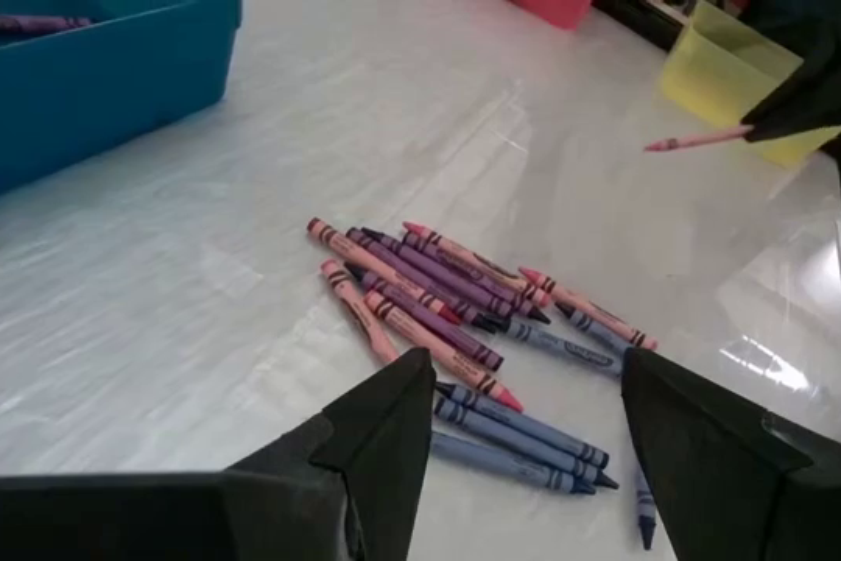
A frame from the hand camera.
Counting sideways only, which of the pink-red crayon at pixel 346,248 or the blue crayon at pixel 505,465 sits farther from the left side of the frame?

the blue crayon

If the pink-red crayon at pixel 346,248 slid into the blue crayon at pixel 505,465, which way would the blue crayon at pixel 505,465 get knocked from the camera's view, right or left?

right

